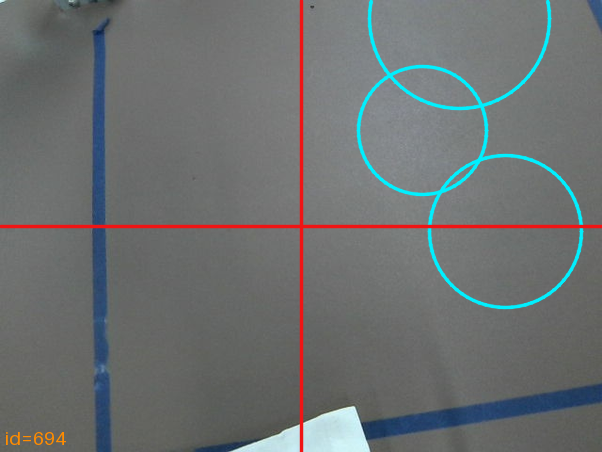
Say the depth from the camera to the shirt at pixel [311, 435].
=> 25.6 centimeters
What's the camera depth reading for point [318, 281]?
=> 29.0 centimeters
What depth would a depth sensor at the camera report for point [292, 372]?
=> 27.3 centimeters
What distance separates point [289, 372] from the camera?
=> 27.3 centimeters
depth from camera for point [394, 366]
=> 26.8 centimeters
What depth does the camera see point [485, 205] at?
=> 29.5 centimeters
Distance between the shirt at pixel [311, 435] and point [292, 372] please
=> 3.8 centimeters
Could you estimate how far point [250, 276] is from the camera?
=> 29.6 centimeters
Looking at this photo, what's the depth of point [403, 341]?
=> 27.2 centimeters
